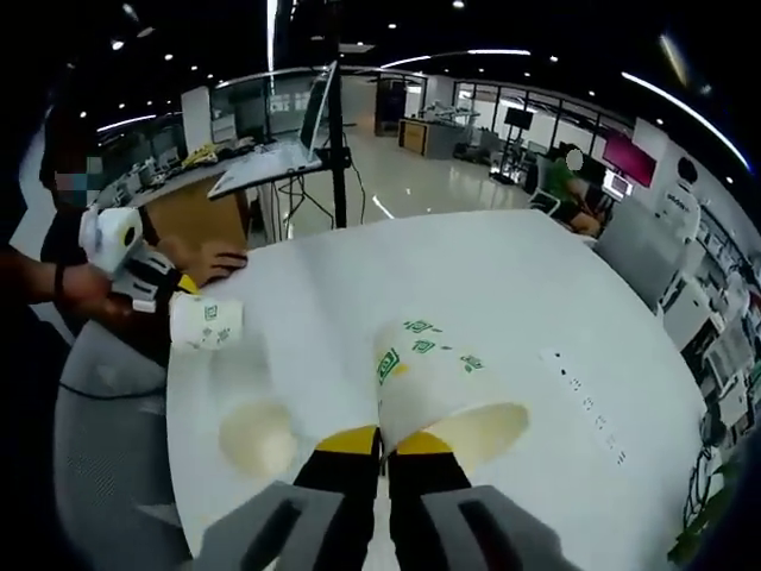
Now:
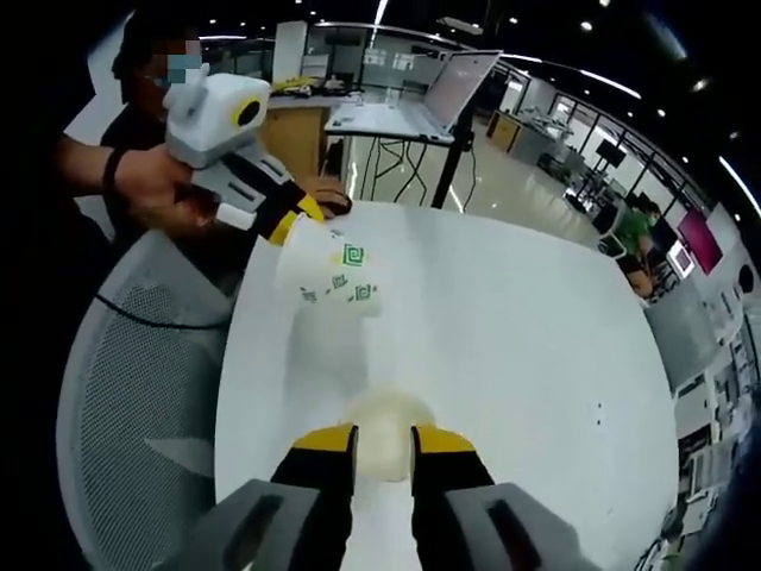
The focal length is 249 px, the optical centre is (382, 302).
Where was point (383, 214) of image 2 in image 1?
[276, 254]
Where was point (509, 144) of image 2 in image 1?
[421, 147]
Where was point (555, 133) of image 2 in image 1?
[463, 121]
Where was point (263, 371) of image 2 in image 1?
[195, 418]
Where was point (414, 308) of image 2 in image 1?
[310, 329]
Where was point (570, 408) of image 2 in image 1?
[519, 371]
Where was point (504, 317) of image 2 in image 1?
[409, 306]
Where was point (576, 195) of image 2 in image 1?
[500, 171]
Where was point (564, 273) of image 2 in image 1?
[478, 242]
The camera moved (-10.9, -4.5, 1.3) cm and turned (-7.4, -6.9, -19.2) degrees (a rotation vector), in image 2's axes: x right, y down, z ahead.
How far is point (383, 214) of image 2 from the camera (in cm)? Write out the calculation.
Same point in image 1: (276, 254)
Lens distortion: too large to triangulate
Estimated depth ≈ 47.2 cm
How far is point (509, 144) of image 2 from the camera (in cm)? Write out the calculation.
Same point in image 1: (421, 147)
Lens distortion: too large to triangulate
Estimated depth ≈ 325.8 cm
